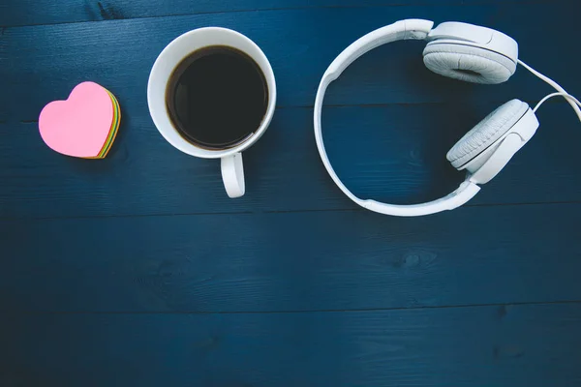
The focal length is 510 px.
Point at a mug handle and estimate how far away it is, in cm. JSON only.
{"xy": [233, 175], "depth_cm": 34.7}
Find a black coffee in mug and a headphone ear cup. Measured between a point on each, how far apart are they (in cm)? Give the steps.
Black coffee in mug: pixel (217, 97), depth: about 38.4 cm
Headphone ear cup: pixel (468, 63), depth: about 35.0 cm
Gap across the image: about 17.8 cm
Depth gap = 38.4 - 35.0 = 3.4 cm
Distance = sqrt(gap across the image^2 + depth gap^2) = sqrt(17.8^2 + 3.4^2) = 18.1 cm
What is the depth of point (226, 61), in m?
0.375
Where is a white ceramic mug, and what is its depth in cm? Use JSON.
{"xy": [163, 114], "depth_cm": 35.3}
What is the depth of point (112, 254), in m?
0.445
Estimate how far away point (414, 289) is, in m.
0.435
